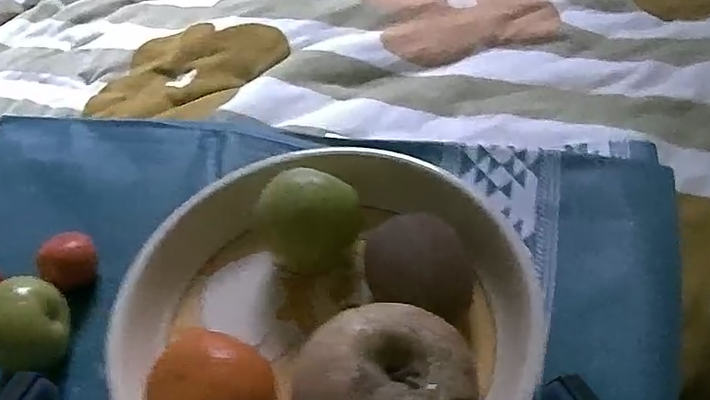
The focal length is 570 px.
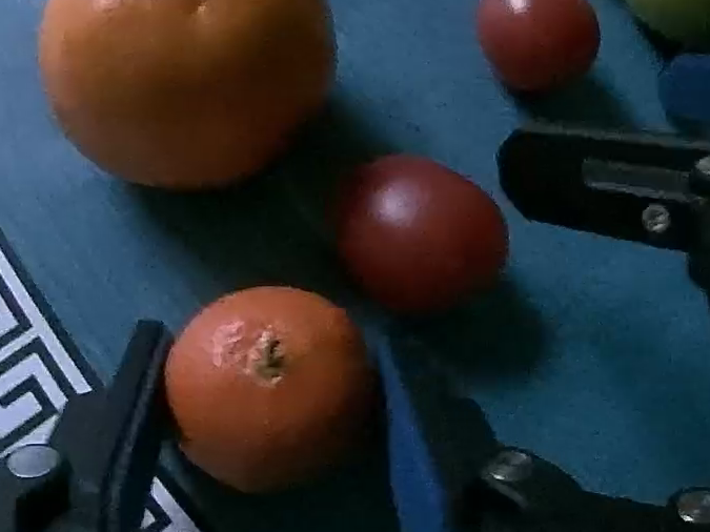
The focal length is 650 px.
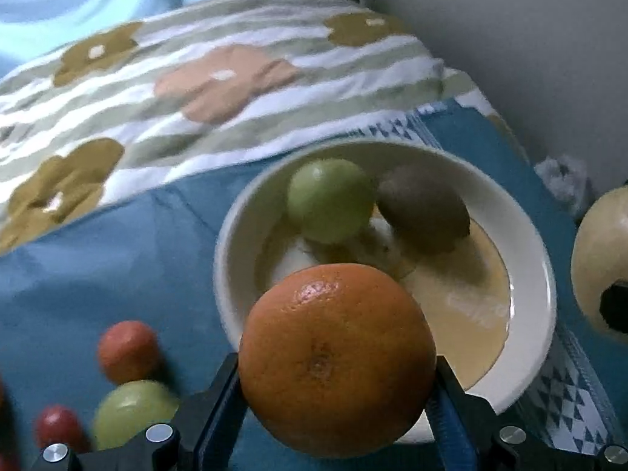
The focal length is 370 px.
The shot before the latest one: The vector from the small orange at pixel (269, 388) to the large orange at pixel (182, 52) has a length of fifty-seven millimetres.
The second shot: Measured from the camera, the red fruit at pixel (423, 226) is one hundred seventeen millimetres away.
